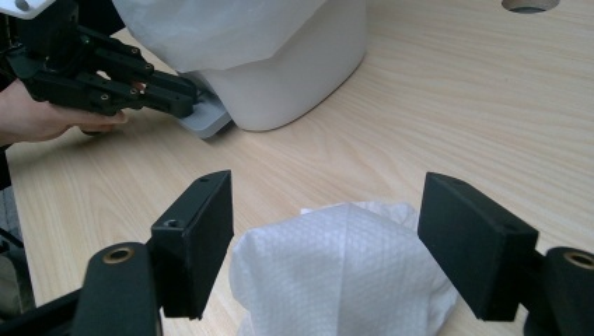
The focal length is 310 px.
Query: closer to camera: the towel at pixel (x=343, y=273) or the spot at (x=318, y=65)? Tell me briefly.
Result: The towel at pixel (x=343, y=273), by the look of it.
Query: Compute the depth of the spot at (x=429, y=286) in camera coordinates. Round it. Tell me briefly.
Result: Its depth is about 14 cm.
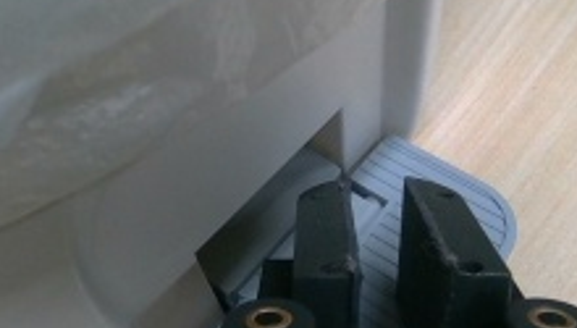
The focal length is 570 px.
Query: closer to camera: the pedal at pixel (x=494, y=213) or the spot at (x=544, y=101)? Tell me briefly.
Result: The pedal at pixel (x=494, y=213), by the look of it.
Query: Compute the depth of the spot at (x=239, y=297) in camera coordinates. Round it. Tell me briefly.
Result: Its depth is about 10 cm.
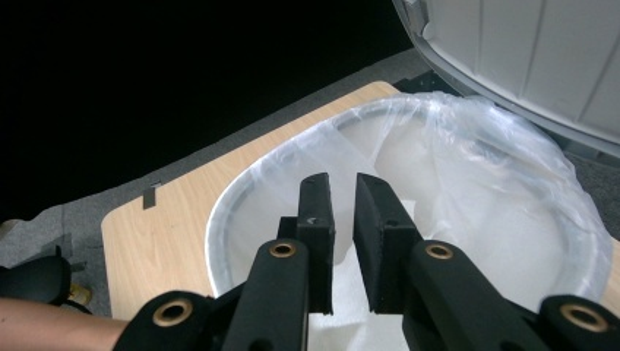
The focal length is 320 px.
Query: closer to camera: the spot at (x=410, y=247) or the spot at (x=521, y=209)? Tell me briefly.
Result: The spot at (x=410, y=247), by the look of it.
Query: Compute the depth of the spot at (x=203, y=271) in camera coordinates. Round it. Tell me briefly.
Result: Its depth is about 45 cm.
